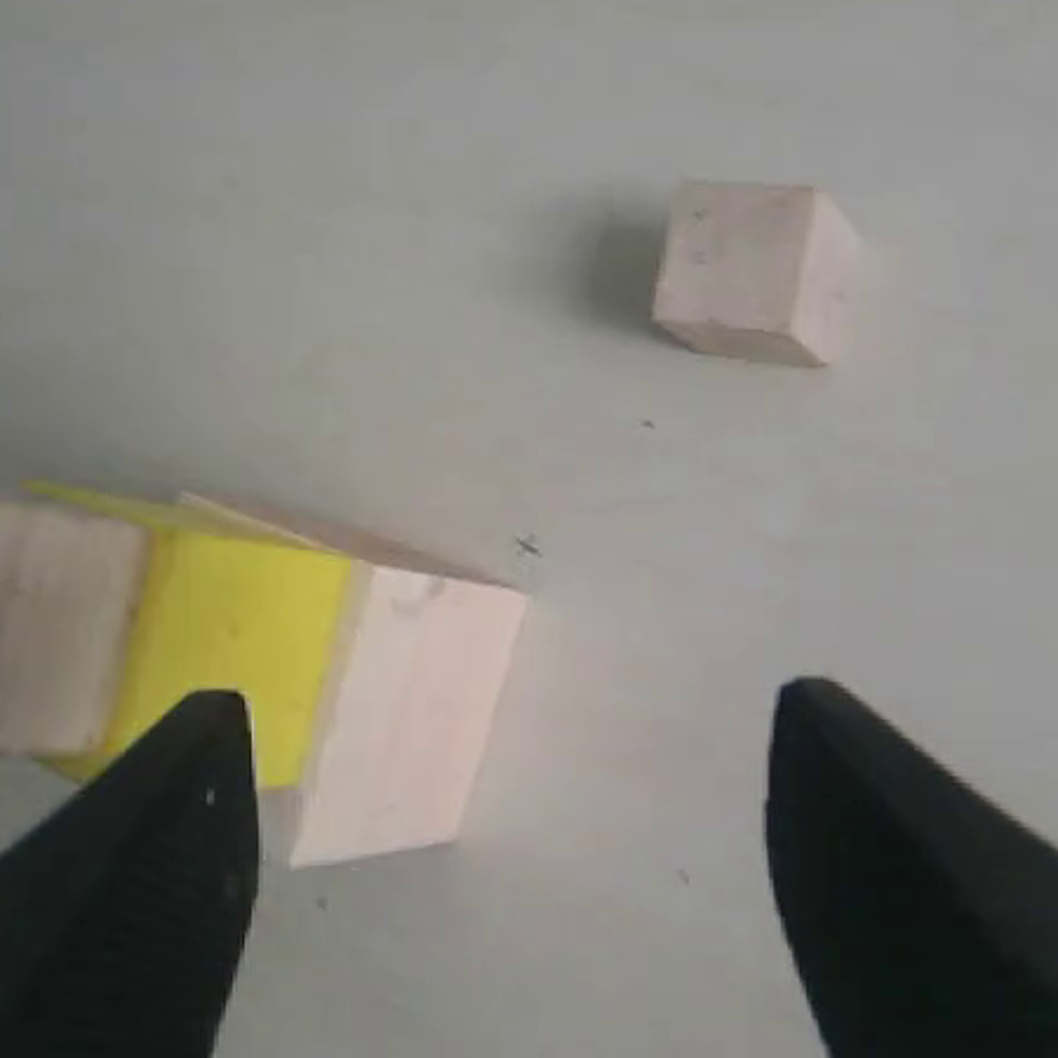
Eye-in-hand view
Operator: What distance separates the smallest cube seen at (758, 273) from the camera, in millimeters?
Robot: 300 mm
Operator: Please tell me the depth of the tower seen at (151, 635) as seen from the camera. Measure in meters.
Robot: 0.258 m
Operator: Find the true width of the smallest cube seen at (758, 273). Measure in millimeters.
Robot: 57 mm
